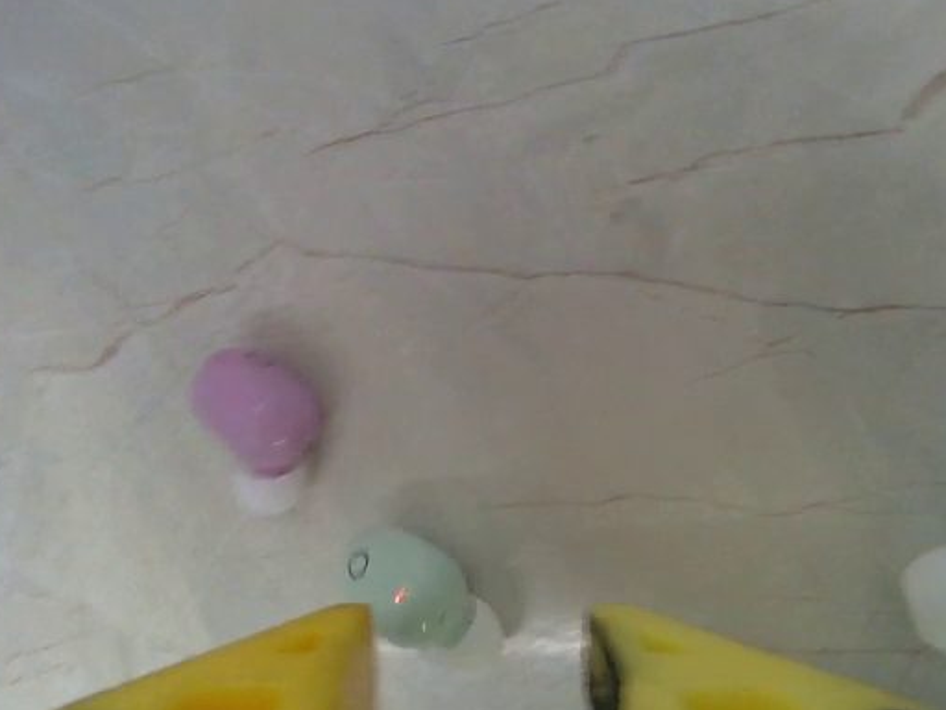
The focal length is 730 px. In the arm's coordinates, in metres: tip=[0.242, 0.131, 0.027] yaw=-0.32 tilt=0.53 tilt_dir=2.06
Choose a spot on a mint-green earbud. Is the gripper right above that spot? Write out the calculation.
Mint-green earbud: at (407, 590)
Where the gripper would land: (527, 588)
Offset right in the image ≈ -0.014 m
Offset up in the image ≈ 0.002 m
Image right, in the arm's axes = (cos(yaw), sin(yaw)) = (cos(-0.32), sin(-0.32)) = (0.949, -0.315)
Image up, in the arm's axes = (-sin(yaw), cos(yaw)) = (0.315, 0.949)
Move = offset right × image right + offset up × image up = -0.014 × (0.949, -0.315) + 0.002 × (0.315, 0.949) = (-0.013, 0.006) m
New position = tip + move = (0.242, 0.131) + (-0.013, 0.006) = (0.229, 0.137) m
Distance to move = √((-0.013)² + 0.006²) = 0.014 m
Lined up (within 0.02 m)? 0.014 < 0.02, so yes
